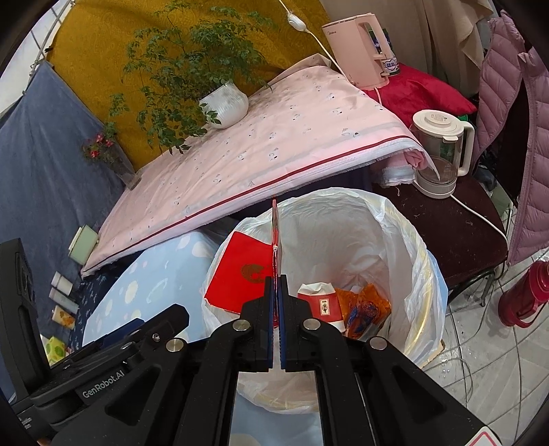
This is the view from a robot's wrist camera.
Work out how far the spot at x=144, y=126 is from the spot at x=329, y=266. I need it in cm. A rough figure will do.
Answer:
~68 cm
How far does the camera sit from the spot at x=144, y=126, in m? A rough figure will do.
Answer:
~0.54 m
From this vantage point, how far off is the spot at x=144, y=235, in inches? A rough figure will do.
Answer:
~18 in
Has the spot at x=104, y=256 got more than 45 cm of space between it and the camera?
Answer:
yes
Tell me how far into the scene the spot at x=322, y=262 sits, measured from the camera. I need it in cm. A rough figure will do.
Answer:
~36 cm
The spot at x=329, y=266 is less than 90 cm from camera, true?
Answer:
yes
